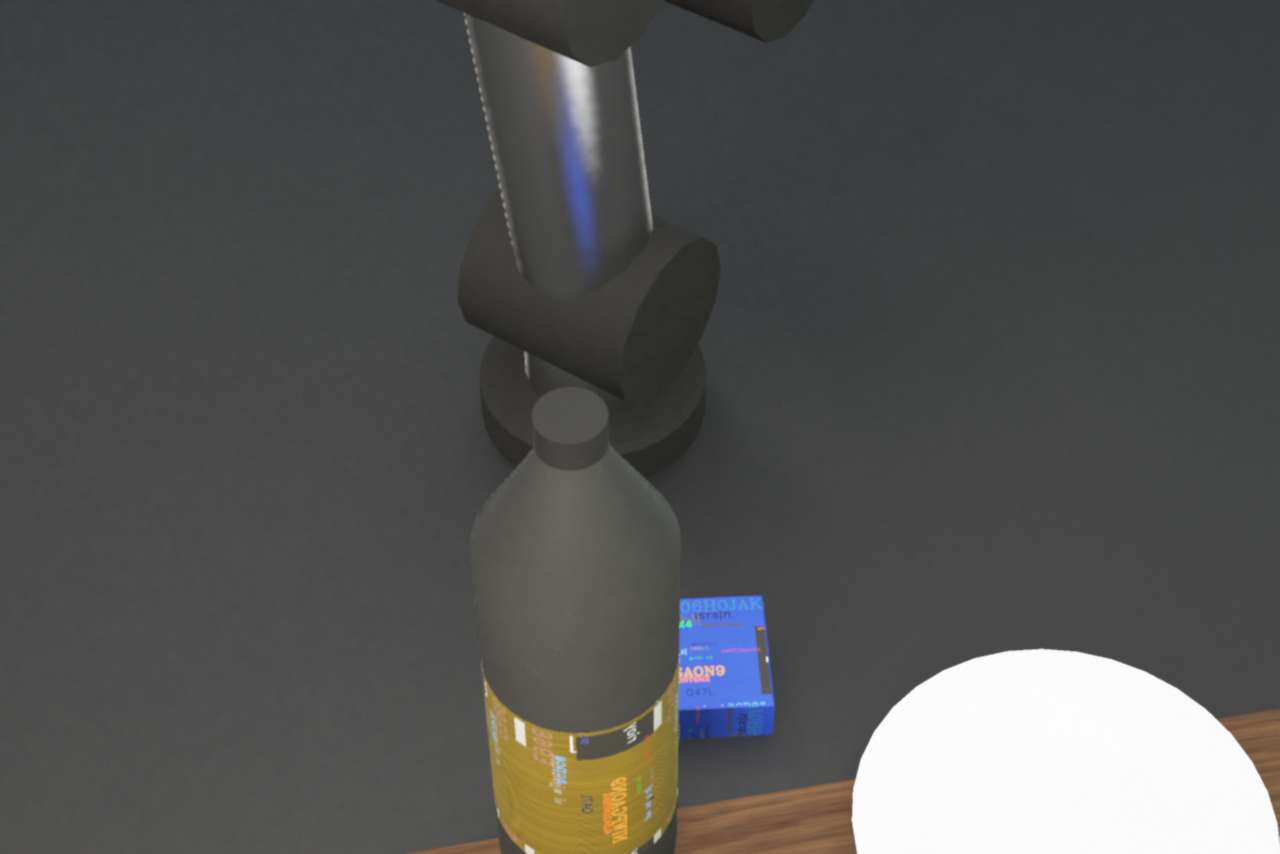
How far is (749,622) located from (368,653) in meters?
0.202

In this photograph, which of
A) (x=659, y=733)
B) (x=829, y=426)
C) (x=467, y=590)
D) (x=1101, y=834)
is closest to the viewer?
(x=659, y=733)

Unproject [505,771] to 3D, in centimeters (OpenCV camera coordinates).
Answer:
(-6.1, 15.6, 101.0)

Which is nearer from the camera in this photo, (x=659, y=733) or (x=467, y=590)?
(x=659, y=733)

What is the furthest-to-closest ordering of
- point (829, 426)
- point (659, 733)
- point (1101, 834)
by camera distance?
point (829, 426), point (1101, 834), point (659, 733)

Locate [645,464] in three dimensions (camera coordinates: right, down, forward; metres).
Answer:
(0.003, 0.021, 1.241)

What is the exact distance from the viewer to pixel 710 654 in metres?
1.142

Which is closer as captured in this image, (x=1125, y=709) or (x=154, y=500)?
(x=1125, y=709)

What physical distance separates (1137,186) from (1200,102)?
0.320ft

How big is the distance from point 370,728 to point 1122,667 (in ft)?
1.275

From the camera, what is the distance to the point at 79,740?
3.745 ft

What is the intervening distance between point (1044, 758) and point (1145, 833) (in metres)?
0.062

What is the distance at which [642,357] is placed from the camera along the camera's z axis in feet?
3.879

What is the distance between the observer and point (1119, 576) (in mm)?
1208

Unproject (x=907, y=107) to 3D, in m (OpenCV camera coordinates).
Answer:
(0.176, -0.210, 1.467)

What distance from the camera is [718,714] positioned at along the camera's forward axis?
44.27 inches

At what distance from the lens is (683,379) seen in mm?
1259

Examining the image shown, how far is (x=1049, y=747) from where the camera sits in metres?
1.130

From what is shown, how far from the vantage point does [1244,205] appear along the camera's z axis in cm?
140.3

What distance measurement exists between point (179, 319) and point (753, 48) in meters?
0.436

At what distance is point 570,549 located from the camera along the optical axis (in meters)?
0.887

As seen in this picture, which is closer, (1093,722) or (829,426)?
(1093,722)

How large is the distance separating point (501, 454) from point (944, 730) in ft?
0.991
